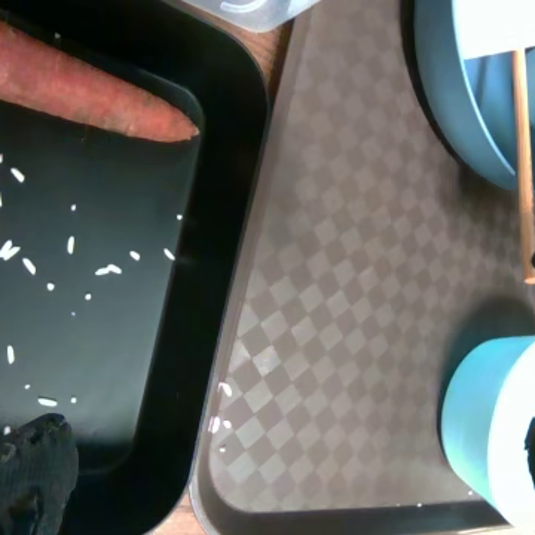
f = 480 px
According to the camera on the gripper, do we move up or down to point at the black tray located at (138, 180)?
up
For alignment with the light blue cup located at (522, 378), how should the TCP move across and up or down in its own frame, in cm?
right 12.8, down 10.5
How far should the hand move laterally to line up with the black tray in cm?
left 6.4
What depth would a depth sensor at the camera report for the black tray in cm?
19.5
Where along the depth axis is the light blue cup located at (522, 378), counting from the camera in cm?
27.4
